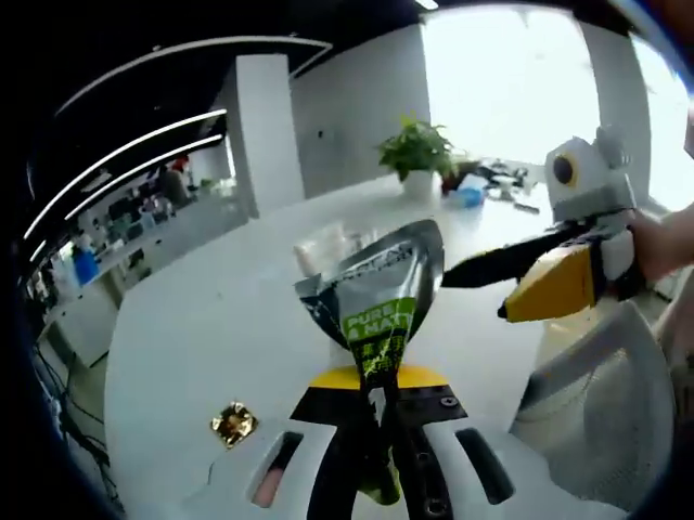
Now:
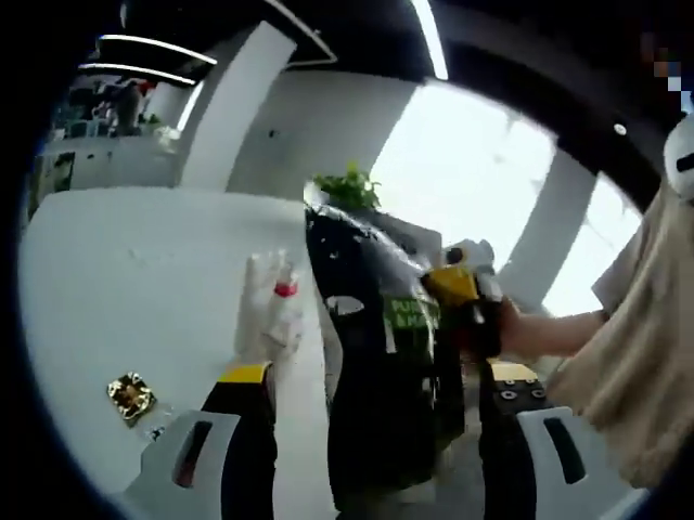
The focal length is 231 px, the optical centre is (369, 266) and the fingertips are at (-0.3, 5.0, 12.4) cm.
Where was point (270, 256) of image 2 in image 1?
[325, 239]
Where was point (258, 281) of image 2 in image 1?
[316, 270]
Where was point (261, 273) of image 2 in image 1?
[318, 261]
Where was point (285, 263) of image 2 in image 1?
[348, 239]
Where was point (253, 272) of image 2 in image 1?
[308, 264]
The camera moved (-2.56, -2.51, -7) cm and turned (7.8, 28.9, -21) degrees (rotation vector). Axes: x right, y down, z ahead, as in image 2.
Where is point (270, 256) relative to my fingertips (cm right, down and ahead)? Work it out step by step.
In image 1: (325, 239)
Lens distortion: small
With the camera's turn undone = (325, 239) rotated by (-7.8, -28.9, 21) degrees = (194, 225)
Disparity in x = 194 - 270 = -76 px
Pixels from centre = 194 - 369 = -175 px
Depth = (focal length * move right - pixels from centre * move ahead) / disparity = (231 * (-2.56) - (-175) * (-7)) / (-76) = (-591.36 - 1225) / (-76) = -1816.36 / (-76) = 23.9 cm
Right of the camera ≈ -11.0 cm
Down from the camera ≈ -1.2 cm
Offset = (right, down, depth) - fingertips = (-11.0, -1.2, 23.9) - (-0.3, 5.0, 12.4) = (-10.7, -6.2, 11.5) cm
If I closed now, would that point be between the fingertips? no
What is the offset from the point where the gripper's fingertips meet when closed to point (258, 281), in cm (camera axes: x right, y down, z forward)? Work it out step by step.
In image 1: (316, 270)
Lens distortion: too large to triangulate
Estimated depth ≈ 23.7 cm
Right of the camera ≈ -12.5 cm
Down from the camera ≈ 1.6 cm
Offset = (right, down, depth) - fingertips = (-12.5, 1.6, 23.7) - (-0.3, 5.0, 12.4) = (-12.2, -3.4, 11.3) cm
If I closed now, would that point be between the fingertips? no
